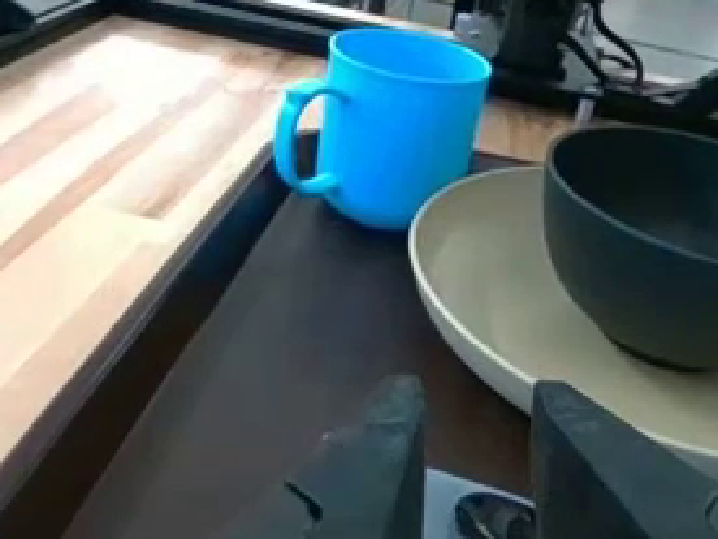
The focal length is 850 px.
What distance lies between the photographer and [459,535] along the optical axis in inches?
10.27

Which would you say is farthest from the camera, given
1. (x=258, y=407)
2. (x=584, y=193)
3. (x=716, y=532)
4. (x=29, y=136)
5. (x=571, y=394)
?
(x=29, y=136)

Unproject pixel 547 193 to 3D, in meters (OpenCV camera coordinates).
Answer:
(0.080, -0.032, 0.354)

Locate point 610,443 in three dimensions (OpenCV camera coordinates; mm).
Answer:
(26, 18, 85)

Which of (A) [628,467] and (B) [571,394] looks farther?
(B) [571,394]

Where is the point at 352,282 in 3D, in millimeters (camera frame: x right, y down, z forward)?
(-2, 6, 403)

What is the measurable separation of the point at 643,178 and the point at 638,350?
0.377ft

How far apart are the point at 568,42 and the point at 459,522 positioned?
530mm

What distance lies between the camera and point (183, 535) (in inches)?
10.33

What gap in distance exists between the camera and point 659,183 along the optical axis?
42.5 cm

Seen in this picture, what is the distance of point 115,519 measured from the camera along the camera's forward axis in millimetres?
264

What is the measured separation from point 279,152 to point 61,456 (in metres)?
0.193

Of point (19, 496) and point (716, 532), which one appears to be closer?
point (716, 532)

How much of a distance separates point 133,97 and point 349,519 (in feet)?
1.803

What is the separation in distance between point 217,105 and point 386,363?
0.301 meters

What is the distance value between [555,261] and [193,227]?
0.181 metres

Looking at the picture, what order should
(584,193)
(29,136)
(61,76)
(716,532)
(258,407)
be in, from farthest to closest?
(61,76), (29,136), (584,193), (258,407), (716,532)

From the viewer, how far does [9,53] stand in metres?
0.621

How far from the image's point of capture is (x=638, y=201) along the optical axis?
0.423 m

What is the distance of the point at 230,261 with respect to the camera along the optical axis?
412 millimetres

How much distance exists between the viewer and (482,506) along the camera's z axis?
26.2 centimetres

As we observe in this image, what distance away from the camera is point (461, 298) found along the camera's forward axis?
384 millimetres

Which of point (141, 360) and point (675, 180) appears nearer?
point (141, 360)
